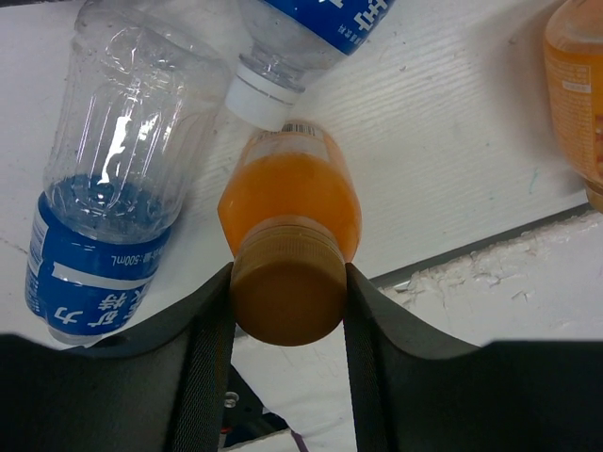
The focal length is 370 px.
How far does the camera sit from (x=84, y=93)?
0.147 m

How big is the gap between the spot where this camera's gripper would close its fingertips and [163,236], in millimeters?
88

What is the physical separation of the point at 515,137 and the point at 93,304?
0.250 metres

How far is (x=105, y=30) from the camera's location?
5.40 inches

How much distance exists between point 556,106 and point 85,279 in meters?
0.242

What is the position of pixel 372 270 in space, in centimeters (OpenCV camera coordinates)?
(4.5, 2.9, 25.4)

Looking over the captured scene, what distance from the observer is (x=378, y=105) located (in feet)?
0.662

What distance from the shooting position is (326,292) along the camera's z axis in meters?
0.119

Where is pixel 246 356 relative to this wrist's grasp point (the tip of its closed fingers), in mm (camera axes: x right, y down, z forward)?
(-39, 74, 135)

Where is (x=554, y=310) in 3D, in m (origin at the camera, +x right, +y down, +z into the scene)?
(0.184, 0.061, 0.270)

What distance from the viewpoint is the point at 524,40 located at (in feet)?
0.617

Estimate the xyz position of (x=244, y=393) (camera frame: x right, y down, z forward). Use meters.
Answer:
(-0.051, 0.132, 0.294)

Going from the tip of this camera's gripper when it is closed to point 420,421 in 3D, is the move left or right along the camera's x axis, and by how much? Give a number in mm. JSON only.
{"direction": "right", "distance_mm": 25}

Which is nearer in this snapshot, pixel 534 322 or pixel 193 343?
pixel 193 343

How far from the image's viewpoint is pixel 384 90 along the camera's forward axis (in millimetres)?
198

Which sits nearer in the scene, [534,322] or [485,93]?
[485,93]

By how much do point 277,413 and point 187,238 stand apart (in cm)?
18.3

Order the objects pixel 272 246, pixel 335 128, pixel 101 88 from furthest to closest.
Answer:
pixel 335 128
pixel 101 88
pixel 272 246

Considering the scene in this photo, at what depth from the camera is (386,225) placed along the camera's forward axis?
0.237 m

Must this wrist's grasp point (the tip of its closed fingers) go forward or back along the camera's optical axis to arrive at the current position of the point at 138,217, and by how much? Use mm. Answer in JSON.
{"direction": "forward", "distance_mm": 31}

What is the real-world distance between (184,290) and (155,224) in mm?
84

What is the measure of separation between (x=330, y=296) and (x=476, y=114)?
0.150 metres

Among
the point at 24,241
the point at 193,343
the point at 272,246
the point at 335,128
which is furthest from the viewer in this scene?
the point at 24,241

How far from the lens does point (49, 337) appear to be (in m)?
0.277

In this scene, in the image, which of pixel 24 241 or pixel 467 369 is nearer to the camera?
pixel 467 369

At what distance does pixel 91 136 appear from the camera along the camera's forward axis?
0.510 ft

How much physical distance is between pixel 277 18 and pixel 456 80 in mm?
111
